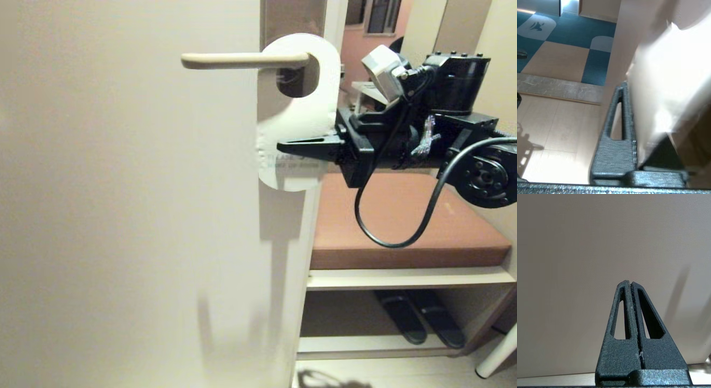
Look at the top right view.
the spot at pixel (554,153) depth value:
1.04 metres
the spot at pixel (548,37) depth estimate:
2.07 metres
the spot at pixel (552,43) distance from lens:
1.98 metres
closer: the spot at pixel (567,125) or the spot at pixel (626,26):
the spot at pixel (626,26)
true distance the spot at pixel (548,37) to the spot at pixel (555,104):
1.12 metres
